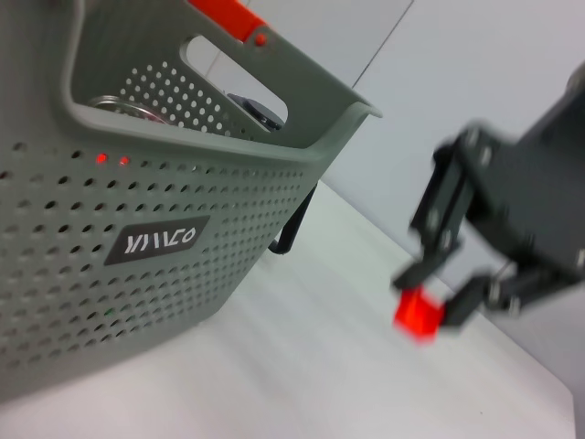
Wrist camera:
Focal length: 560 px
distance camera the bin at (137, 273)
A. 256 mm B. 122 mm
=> A
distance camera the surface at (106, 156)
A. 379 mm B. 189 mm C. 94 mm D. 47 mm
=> B
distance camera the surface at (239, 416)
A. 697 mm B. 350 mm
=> B
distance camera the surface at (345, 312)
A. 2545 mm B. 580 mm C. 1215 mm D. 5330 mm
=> B
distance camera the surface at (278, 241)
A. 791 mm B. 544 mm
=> B
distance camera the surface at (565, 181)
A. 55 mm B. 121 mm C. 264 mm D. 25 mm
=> C
